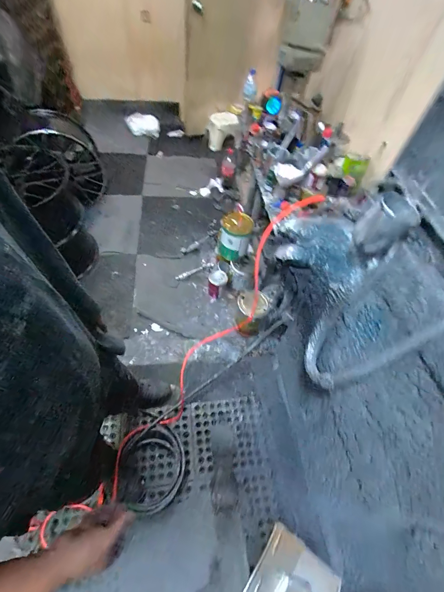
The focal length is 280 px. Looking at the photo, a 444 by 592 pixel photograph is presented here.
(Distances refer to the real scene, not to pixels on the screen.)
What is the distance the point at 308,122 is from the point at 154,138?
172.1 cm

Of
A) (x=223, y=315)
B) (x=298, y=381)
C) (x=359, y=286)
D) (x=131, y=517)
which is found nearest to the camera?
(x=359, y=286)

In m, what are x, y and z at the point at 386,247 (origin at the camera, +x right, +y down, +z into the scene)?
(0.356, -0.105, 0.601)

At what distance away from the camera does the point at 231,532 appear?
1012mm

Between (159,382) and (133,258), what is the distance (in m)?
0.80

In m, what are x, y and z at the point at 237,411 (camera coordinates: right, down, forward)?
(0.071, 0.528, 1.267)

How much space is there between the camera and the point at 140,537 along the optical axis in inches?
39.21

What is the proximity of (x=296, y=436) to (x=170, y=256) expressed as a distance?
1.22 m

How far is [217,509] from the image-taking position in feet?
3.47

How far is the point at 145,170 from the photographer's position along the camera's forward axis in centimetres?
218.2

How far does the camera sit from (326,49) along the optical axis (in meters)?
1.34

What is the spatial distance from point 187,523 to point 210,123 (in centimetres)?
274.2

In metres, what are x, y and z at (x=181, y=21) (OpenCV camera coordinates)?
(-0.219, -1.494, 1.507)

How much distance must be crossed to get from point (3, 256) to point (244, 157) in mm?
1741

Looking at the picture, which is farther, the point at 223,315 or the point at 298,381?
the point at 223,315

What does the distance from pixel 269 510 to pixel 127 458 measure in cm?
58.8

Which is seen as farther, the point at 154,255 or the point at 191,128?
the point at 191,128

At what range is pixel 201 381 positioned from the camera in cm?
132.7

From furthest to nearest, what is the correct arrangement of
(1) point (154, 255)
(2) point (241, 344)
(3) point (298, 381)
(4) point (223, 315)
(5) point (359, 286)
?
(1) point (154, 255)
(4) point (223, 315)
(2) point (241, 344)
(3) point (298, 381)
(5) point (359, 286)

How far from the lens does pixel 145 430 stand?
1184 mm

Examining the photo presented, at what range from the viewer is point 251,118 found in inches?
62.66

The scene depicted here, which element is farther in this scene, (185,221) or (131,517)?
(185,221)

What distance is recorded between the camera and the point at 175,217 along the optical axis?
6.256 feet
